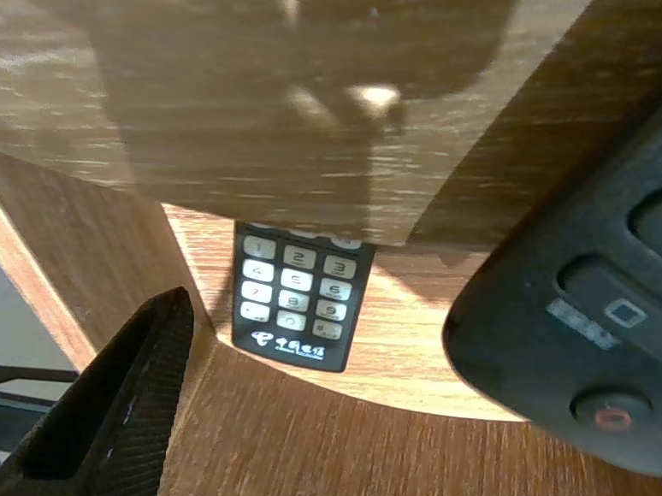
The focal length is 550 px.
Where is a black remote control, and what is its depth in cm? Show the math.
Pixel: (299, 270)
Endpoints: (234, 287), (358, 308)
Span in pixels = sqrt((358 - 234)^2 + (308 - 287)^2) = 126 px
Actual span: about 4.7 cm
Distance from the camera = focal length * actual span / span in pixels = 550 * 4.7 / 126 = 20.5 cm
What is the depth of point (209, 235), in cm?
22.2
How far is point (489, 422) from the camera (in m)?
0.276
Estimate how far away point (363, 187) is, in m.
0.071
